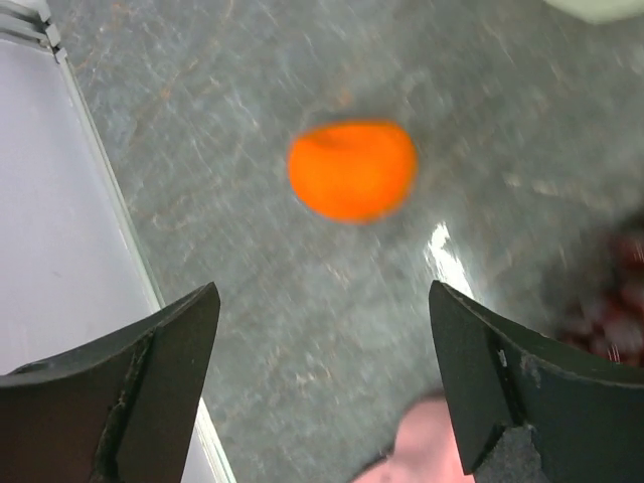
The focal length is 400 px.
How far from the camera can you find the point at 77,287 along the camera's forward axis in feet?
1.388

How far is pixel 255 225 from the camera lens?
0.359 metres

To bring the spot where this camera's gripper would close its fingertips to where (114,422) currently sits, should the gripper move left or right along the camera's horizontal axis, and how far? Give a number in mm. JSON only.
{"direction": "left", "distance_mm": 40}

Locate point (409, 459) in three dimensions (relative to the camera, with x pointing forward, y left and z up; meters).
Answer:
(0.284, -0.059, -0.157)

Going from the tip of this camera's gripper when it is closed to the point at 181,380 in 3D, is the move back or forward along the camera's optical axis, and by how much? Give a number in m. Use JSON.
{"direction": "back", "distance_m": 0.040}

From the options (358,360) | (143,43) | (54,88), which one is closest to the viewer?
(358,360)

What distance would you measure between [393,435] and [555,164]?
25.0cm

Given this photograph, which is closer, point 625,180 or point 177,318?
point 177,318

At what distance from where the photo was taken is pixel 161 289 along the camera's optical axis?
417 mm

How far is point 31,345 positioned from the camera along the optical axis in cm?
36.9

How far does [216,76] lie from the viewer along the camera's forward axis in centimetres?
34.9

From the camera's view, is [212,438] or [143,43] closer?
[143,43]

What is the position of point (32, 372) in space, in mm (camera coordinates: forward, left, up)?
(69, 53, -23)

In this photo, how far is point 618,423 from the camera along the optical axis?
53 mm

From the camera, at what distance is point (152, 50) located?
37.1 centimetres

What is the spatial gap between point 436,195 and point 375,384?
6.61 inches

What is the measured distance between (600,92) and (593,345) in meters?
0.159

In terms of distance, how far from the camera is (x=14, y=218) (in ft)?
1.275

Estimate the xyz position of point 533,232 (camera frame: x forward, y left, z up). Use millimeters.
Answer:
(272, -143, 7)

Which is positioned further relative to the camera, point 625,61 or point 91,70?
point 91,70

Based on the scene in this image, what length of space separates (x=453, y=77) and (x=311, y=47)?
0.114m

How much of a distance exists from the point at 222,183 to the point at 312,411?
0.746 feet

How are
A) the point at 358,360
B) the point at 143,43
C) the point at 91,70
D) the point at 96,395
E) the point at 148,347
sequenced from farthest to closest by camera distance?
1. the point at 91,70
2. the point at 143,43
3. the point at 358,360
4. the point at 148,347
5. the point at 96,395

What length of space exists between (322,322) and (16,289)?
0.295 metres

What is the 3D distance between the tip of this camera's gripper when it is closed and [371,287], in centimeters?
18.1

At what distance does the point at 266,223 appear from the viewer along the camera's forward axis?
354 millimetres

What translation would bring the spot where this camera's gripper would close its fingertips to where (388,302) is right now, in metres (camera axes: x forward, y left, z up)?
(0.172, -0.051, -0.030)
